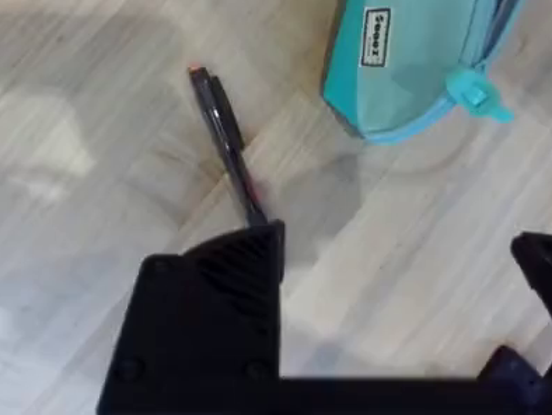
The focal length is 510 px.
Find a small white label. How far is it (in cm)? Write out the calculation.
Location: (376, 37)
Edge pixels: (373, 67), (378, 8)
Apparent size = √((378 - 373)² + (67 - 8)²) = 59 px
Real size ≈ 3.3 cm
Depth = focal length · real size / apparent size = 510 · 3.3 / 59 = 28.5 cm
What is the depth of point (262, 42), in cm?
31.6
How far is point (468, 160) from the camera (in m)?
0.395
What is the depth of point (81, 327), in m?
0.299
